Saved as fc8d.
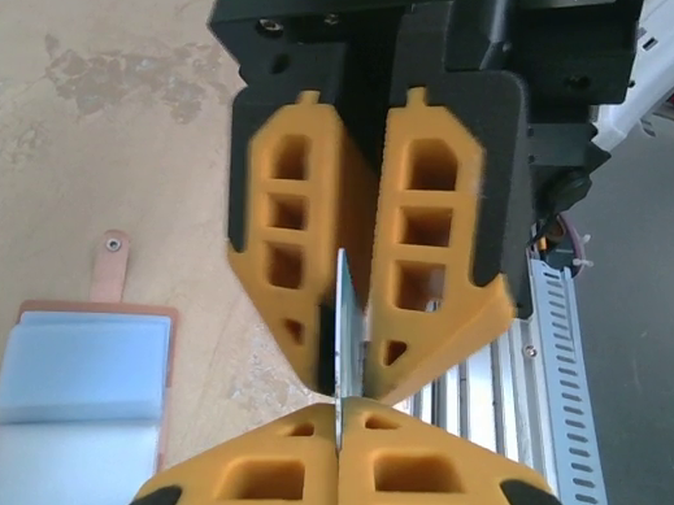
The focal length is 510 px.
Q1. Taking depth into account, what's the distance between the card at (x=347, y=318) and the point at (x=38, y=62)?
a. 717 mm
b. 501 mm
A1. b.

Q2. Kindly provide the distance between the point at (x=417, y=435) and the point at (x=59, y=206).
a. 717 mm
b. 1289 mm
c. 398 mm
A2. c.

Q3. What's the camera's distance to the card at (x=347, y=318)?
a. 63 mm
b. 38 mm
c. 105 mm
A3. c.

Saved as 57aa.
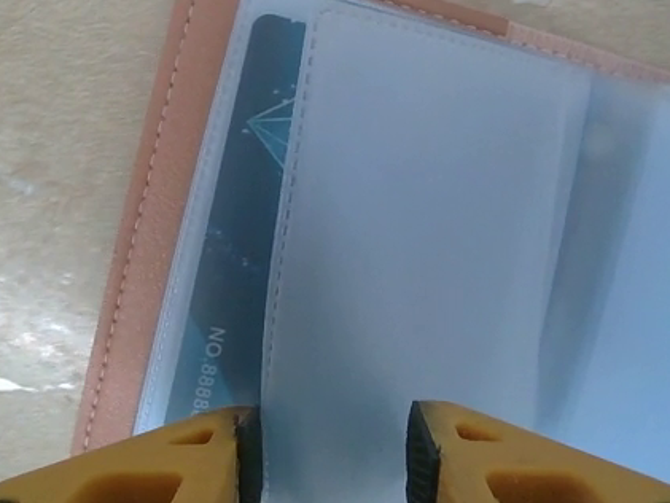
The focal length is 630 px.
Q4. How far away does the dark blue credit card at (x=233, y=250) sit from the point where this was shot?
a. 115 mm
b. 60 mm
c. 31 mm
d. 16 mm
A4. a.

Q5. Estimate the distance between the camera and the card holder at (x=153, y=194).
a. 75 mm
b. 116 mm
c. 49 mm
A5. b.

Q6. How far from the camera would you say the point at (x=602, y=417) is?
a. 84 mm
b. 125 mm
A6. b.

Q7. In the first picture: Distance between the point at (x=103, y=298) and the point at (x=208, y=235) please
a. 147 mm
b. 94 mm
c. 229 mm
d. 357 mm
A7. b.

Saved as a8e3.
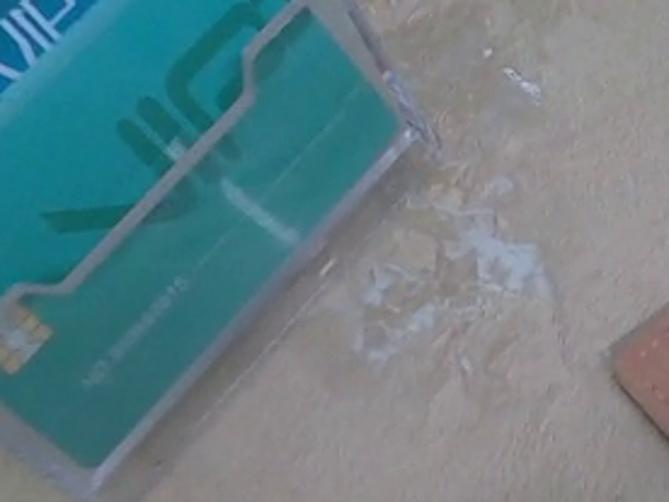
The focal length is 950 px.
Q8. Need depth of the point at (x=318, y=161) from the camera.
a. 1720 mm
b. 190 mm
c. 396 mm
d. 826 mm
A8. b.

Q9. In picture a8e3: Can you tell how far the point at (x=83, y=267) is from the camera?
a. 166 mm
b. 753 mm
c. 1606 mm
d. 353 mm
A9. a.

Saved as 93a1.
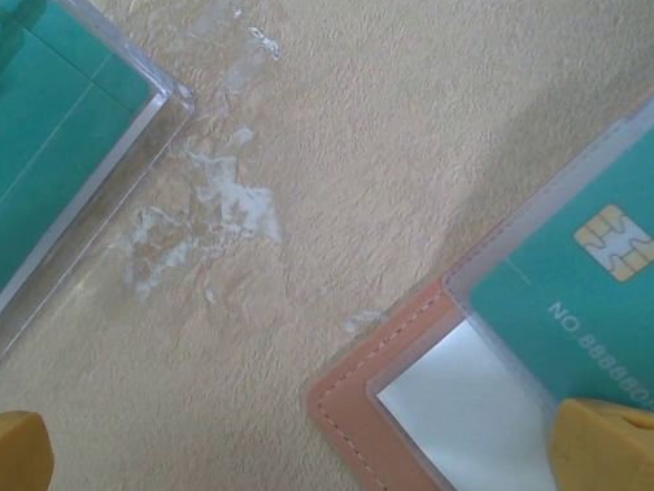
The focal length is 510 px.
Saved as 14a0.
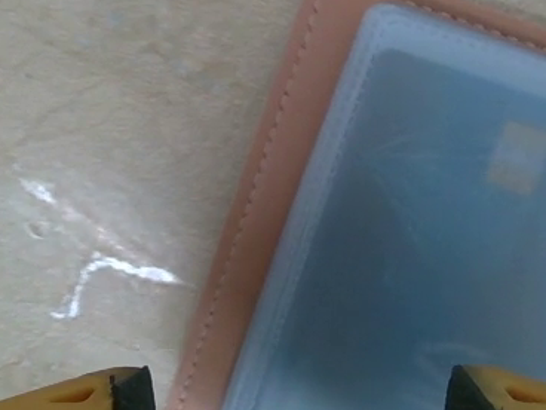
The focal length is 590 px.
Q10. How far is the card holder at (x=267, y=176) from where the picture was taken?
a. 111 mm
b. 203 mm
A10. a.

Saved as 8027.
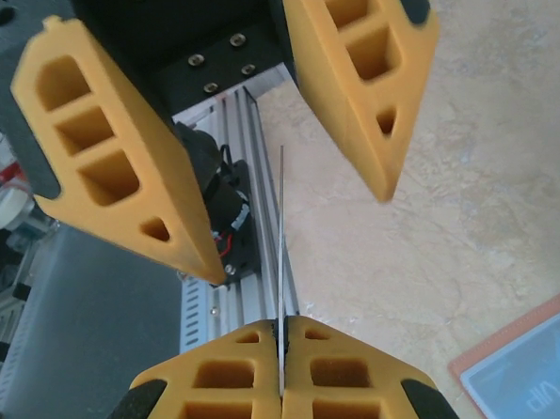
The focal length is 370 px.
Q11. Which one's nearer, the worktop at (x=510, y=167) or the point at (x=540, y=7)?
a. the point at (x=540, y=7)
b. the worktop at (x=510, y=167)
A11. b.

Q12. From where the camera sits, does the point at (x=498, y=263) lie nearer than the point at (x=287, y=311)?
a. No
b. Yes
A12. b.

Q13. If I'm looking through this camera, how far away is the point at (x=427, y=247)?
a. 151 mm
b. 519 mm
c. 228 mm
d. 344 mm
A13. d.

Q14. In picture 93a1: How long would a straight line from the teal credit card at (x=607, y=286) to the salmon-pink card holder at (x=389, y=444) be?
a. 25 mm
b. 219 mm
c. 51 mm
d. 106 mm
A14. c.

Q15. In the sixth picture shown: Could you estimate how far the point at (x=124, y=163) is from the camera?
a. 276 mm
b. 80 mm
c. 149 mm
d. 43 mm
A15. b.

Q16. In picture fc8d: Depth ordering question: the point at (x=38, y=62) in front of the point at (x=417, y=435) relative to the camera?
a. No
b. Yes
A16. a.

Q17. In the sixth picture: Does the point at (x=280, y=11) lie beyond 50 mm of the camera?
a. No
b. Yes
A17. b.

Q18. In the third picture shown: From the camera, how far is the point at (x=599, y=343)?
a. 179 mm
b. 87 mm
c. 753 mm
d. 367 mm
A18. a.

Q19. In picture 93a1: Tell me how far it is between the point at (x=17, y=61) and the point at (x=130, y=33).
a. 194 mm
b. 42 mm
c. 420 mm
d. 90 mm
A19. b.

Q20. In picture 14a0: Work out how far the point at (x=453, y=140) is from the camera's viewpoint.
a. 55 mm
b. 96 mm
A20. b.

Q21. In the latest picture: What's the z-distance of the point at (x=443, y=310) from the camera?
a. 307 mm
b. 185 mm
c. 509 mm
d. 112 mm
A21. a.

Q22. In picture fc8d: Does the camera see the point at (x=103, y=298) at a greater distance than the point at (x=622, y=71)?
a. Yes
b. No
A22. a.

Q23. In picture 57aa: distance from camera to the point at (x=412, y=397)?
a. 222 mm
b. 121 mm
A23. b.

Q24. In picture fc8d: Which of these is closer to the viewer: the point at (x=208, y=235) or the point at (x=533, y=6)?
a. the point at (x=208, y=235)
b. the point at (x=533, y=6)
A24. b.

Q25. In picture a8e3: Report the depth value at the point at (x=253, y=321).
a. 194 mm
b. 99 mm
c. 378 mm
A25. a.

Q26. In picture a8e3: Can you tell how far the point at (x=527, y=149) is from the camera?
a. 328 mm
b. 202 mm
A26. b.

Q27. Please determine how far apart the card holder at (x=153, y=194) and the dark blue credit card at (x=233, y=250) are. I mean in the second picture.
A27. 18 mm

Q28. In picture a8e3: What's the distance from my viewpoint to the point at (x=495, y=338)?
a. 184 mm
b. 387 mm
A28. a.

